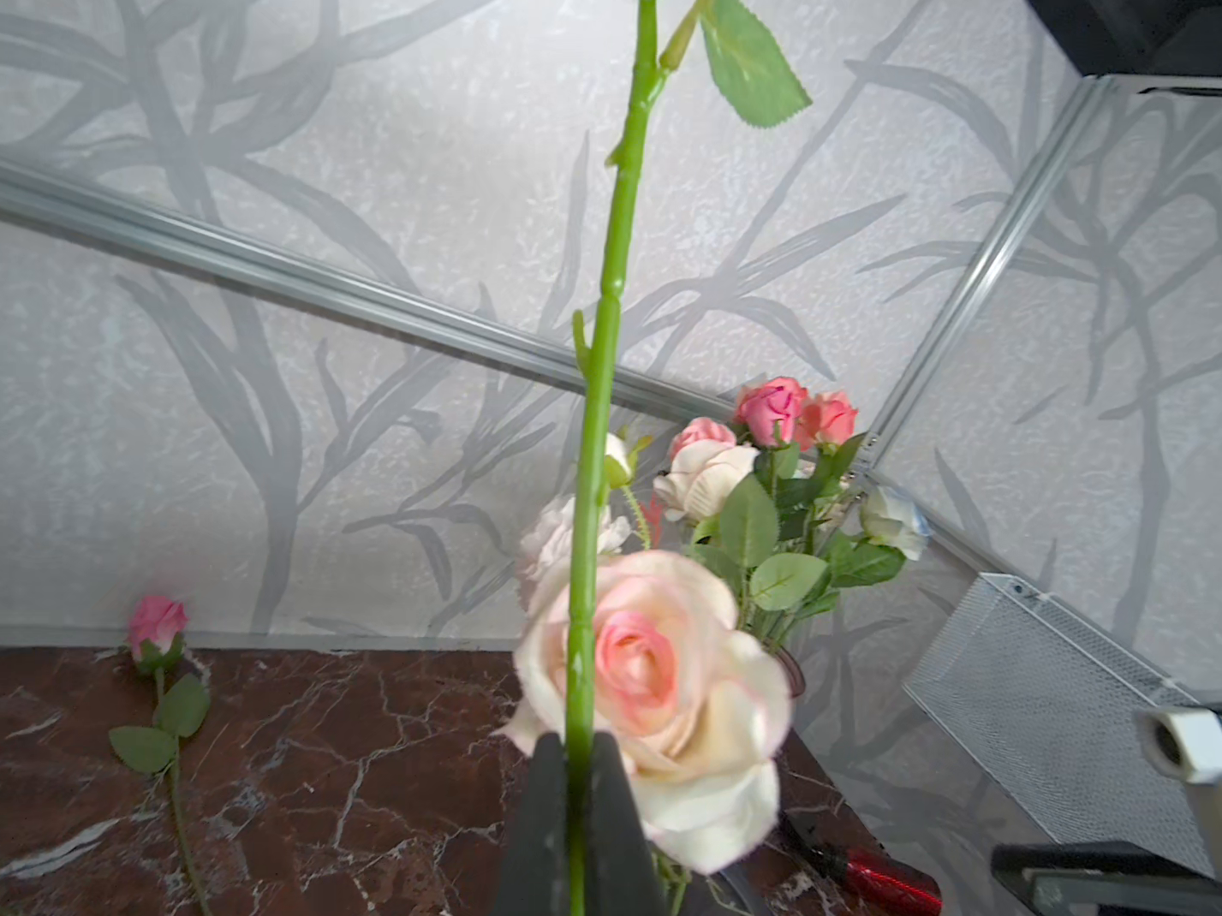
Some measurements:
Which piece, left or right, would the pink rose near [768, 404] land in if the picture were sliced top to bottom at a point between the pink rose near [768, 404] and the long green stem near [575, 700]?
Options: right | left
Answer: right
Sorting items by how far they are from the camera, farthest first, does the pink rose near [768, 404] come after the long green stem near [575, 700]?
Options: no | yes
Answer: no
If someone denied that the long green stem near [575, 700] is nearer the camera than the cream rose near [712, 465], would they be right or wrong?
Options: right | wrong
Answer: wrong
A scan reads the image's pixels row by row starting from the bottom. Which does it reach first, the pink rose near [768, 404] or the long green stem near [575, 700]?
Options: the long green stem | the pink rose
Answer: the long green stem
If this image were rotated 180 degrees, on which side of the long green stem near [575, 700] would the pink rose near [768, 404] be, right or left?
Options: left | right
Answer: left
